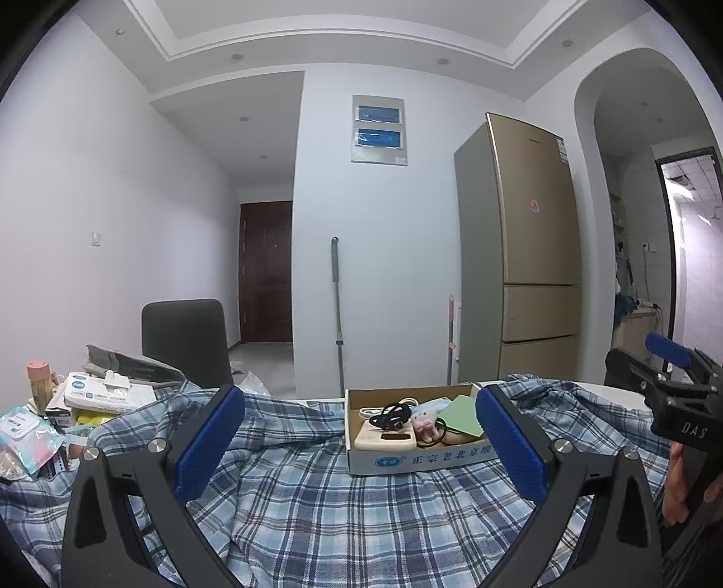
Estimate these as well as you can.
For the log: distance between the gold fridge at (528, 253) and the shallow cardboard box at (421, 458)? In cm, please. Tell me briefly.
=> That's roughly 108.4 cm.
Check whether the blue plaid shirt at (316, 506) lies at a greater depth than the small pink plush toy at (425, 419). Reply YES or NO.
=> NO
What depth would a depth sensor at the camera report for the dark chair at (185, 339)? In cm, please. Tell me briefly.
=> I'd say 88.4 cm.
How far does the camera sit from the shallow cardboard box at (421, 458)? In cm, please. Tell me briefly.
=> 29.0 cm, roughly.
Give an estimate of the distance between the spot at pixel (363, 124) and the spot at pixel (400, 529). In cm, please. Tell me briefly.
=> Close to 177.4 cm.
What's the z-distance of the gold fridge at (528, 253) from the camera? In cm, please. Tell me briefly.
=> Estimated at 104.4 cm.
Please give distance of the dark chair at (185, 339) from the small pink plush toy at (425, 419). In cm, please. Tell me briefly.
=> Roughly 91.0 cm.
